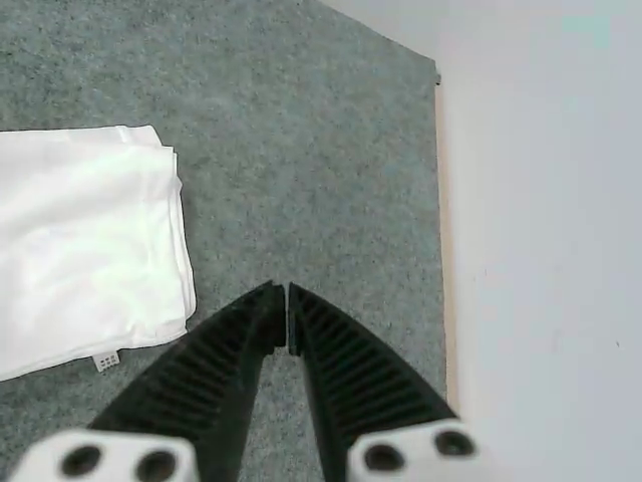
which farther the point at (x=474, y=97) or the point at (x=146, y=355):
point at (x=474, y=97)
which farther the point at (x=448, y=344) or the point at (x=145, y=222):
point at (x=448, y=344)
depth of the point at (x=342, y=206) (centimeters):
42.6
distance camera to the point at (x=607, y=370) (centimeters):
36.6
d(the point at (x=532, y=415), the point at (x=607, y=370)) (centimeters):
8.2
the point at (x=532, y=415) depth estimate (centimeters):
41.4
